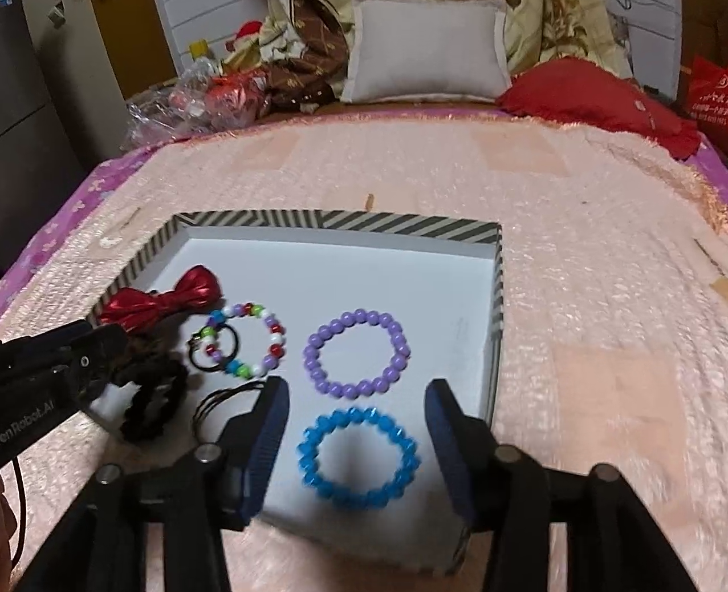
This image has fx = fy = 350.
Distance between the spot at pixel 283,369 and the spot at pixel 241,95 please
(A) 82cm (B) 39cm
A
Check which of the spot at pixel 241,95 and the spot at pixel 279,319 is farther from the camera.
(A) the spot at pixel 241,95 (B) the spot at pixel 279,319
A
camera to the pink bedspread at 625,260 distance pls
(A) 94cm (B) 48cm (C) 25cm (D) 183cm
C
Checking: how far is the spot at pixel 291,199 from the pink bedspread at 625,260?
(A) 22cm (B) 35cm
B
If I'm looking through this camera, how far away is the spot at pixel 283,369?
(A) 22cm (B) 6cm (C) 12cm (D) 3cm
A
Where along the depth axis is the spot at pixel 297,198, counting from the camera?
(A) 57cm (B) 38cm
B
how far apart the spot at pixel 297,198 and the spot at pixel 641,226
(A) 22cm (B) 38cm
B
